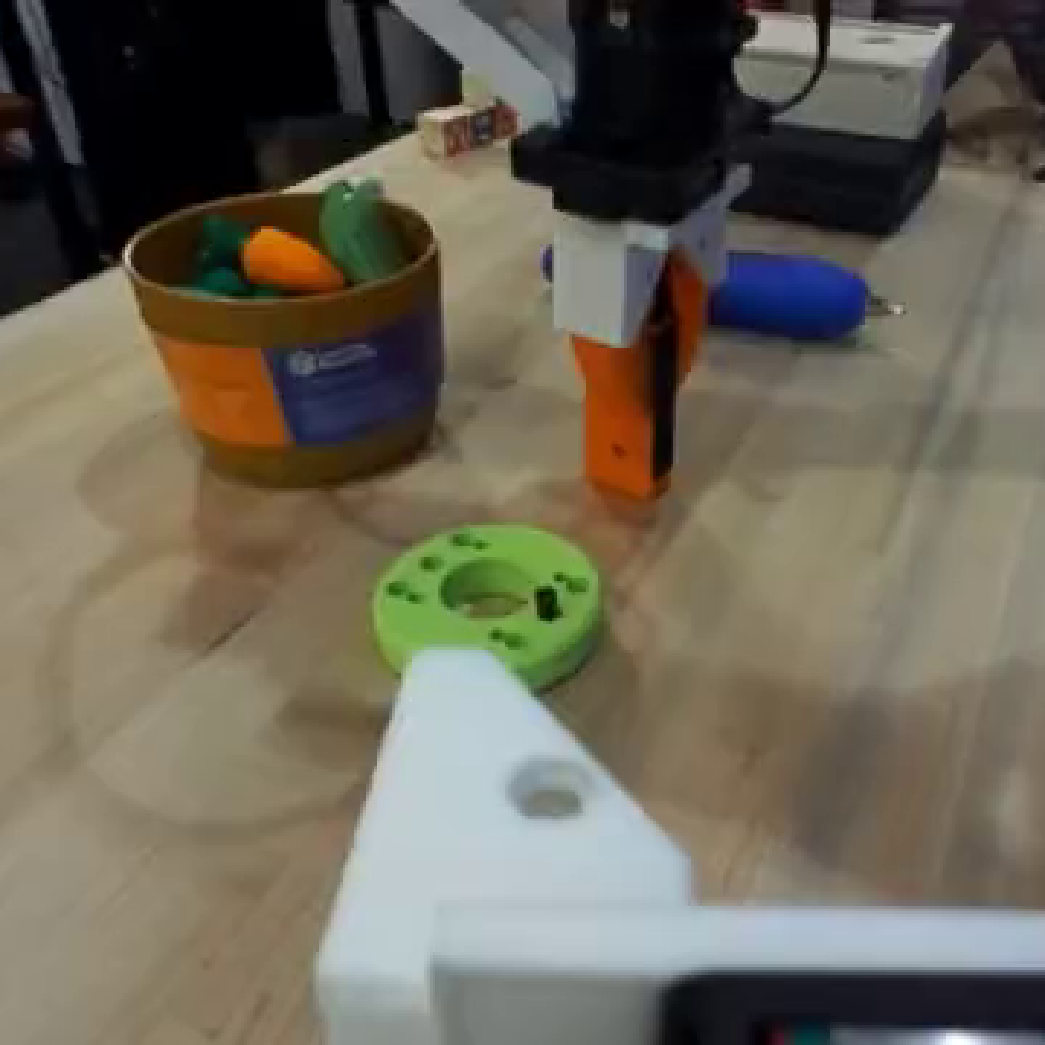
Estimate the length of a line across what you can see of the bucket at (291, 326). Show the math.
Real size ~ 12.3 cm
Edge pixels: (154, 348), (441, 330)
Size in the image = sqrt((441 - 154)**2 + (348 - 330)**2) = 288 px
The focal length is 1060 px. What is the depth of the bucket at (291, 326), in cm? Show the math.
Depth = focal length * real size / size in the image = 1060 * 12.3 / 288 = 45.3 cm
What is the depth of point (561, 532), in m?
0.48
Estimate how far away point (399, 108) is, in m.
2.67
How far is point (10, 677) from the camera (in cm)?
39.8
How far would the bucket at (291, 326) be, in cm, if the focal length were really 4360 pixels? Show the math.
Depth = focal length * real size / size in the image = 4360 * 12.3 / 288 = 186.2 cm
